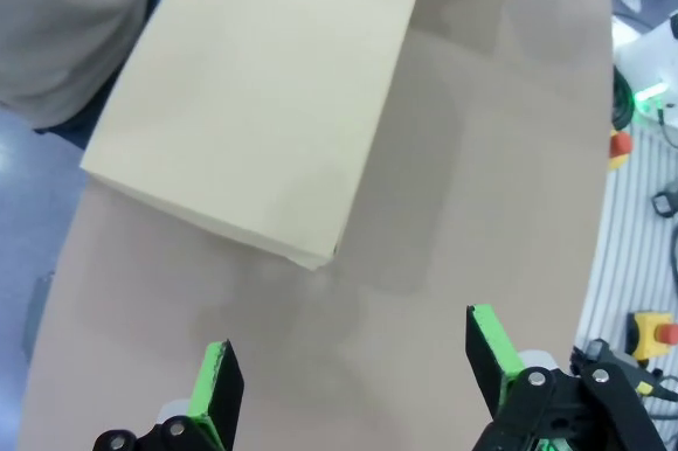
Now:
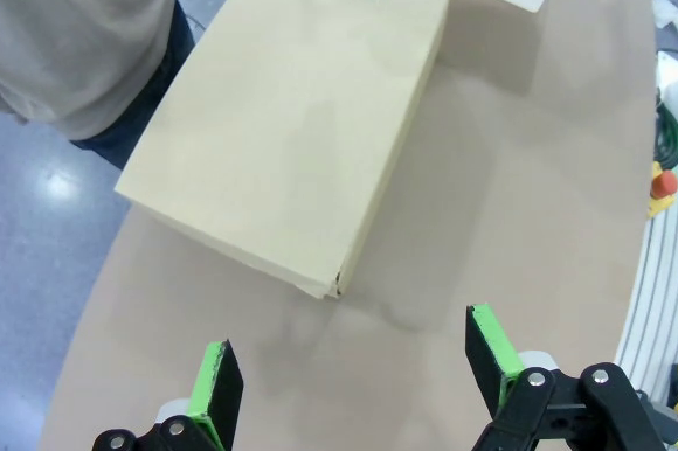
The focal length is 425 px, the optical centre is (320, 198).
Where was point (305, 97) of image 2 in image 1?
[286, 60]
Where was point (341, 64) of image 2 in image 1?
[322, 25]
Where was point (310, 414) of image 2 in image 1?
[298, 384]
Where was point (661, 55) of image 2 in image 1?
[612, 19]
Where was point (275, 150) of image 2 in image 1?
[257, 117]
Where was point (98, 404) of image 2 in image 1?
[76, 398]
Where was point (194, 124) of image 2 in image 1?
[166, 91]
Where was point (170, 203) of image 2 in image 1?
[145, 180]
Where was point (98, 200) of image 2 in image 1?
[34, 169]
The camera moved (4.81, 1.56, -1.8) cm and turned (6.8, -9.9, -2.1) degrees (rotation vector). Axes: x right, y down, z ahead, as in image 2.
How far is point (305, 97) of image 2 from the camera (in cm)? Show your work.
Match in image 1: (286, 60)
Lens distortion: small
Corrected for the turn = (286, 60) rotated by (-6.8, 9.9, 2.1) degrees = (364, 114)
Disparity in x = 364 - 305 = 59 px
Pixels from centre = 364 - 320 = 44 px
Depth = (focal length * move right - pixels from centre * move ahead) / disparity = (425 * 4.81 - 44 * (-1.8)) / 59 = (2044.25 - (-79.2)) / 59 = 2123.45 / 59 = 36.0 cm
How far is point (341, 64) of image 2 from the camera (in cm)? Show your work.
Match in image 1: (322, 25)
Lens distortion: too large to triangulate
Depth by eye ~ 37.5 cm
